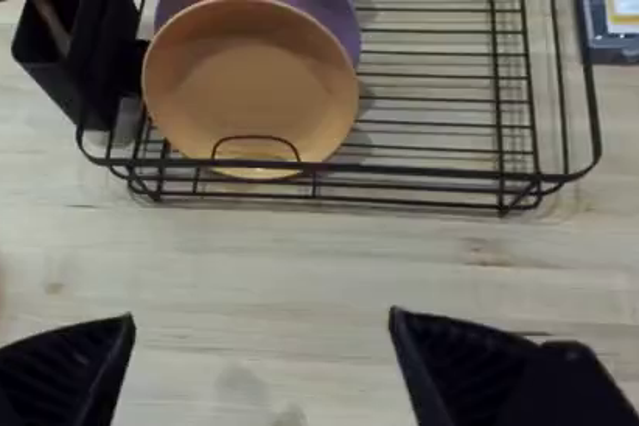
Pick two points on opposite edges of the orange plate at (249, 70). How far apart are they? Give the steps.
Real size: about 17.2 cm
Edges: (143, 76), (357, 83)
Size in pixels = sqrt((357 - 143)^2 + (83 - 76)^2) = 214 px
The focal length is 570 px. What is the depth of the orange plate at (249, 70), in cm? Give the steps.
Depth = focal length * real size / size in pixels = 570 * 17.2 / 214 = 45.8 cm
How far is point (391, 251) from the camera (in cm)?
50.2
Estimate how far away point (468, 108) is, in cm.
54.4
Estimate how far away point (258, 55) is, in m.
0.45
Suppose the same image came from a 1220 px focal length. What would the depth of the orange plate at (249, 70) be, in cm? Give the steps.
Depth = focal length * real size / size in pixels = 1220 * 17.2 / 214 = 98.1 cm
